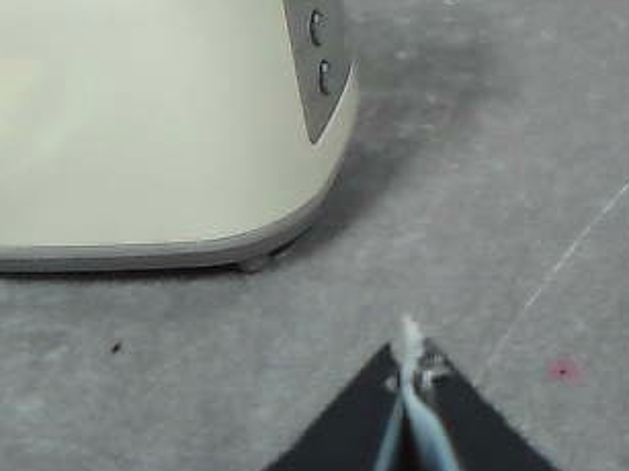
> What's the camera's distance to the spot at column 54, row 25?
Close to 0.309 m.
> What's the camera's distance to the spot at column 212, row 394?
Close to 0.320 m.
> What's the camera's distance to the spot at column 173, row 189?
Close to 0.341 m.
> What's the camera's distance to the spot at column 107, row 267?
Close to 0.374 m.
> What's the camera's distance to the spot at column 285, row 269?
Close to 0.372 m.
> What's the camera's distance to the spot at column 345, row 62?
Close to 0.396 m.
